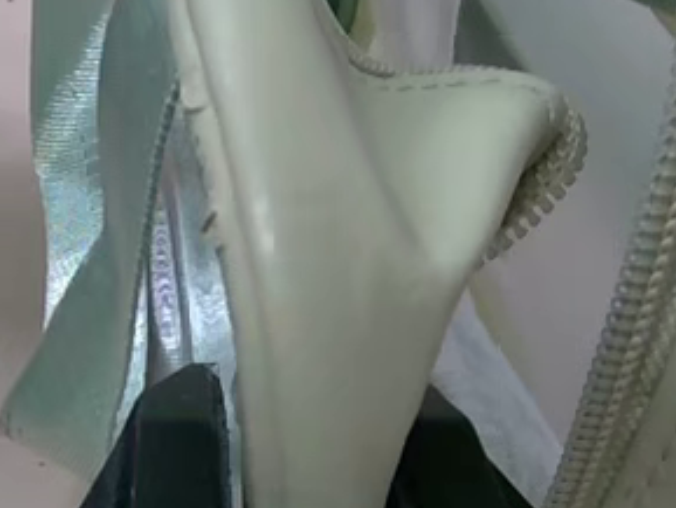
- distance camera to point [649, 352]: 74 mm
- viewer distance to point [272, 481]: 64 mm
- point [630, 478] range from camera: 79 mm
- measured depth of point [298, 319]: 63 mm
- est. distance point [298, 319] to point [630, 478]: 34 mm
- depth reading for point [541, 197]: 77 mm
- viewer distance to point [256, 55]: 73 mm
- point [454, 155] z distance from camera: 73 mm
